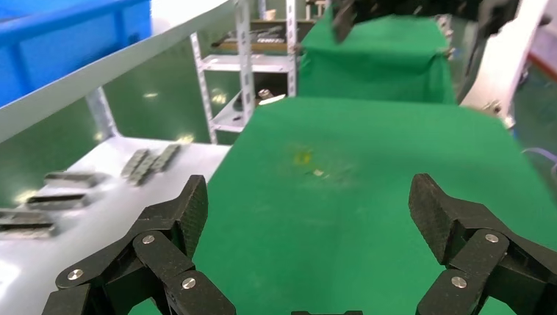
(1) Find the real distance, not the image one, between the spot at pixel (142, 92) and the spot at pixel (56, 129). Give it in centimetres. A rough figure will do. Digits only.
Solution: 75
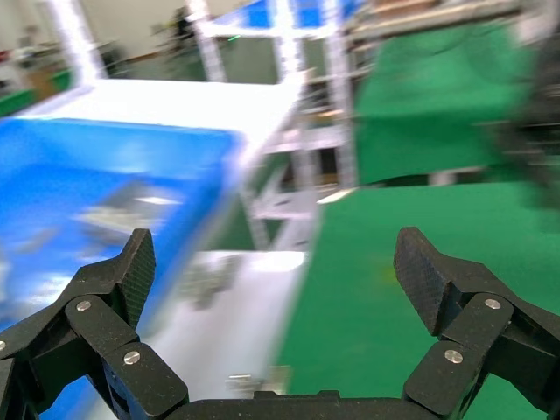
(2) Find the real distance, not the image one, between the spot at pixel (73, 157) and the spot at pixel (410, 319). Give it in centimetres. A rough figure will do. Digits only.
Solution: 53
